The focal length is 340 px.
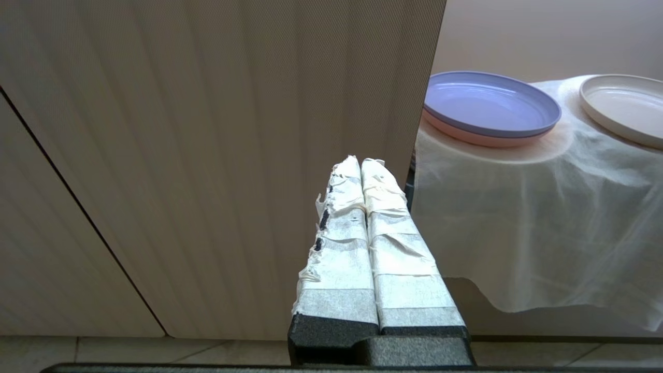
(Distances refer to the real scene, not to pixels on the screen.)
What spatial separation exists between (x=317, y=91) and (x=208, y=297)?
40.4 cm

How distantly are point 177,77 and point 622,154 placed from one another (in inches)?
21.61

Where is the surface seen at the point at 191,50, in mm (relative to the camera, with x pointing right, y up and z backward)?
(-119, 120, -285)

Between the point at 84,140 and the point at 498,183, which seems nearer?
the point at 84,140

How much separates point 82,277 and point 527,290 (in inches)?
26.50

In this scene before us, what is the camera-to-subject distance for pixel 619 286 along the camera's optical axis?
0.501m

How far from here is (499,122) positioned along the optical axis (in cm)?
46.8

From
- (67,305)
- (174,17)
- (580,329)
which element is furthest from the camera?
(580,329)

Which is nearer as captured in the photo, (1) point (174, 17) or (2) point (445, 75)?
(1) point (174, 17)

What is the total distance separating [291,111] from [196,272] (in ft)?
1.026

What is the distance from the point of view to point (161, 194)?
396 millimetres

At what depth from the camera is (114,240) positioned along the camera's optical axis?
45.3 cm

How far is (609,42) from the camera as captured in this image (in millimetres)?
615

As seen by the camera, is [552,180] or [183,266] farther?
[183,266]

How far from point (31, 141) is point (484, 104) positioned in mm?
573

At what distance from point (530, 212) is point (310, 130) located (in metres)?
0.305

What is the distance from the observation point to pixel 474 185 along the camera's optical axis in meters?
0.417

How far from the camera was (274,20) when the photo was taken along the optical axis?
269 millimetres

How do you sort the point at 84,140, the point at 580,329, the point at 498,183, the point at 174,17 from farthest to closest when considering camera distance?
1. the point at 580,329
2. the point at 498,183
3. the point at 84,140
4. the point at 174,17

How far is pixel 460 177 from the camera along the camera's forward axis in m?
0.417

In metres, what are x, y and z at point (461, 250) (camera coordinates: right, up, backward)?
(0.183, -0.084, -0.475)

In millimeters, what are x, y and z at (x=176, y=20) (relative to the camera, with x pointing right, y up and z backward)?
(-125, 138, -269)

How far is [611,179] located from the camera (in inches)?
16.97
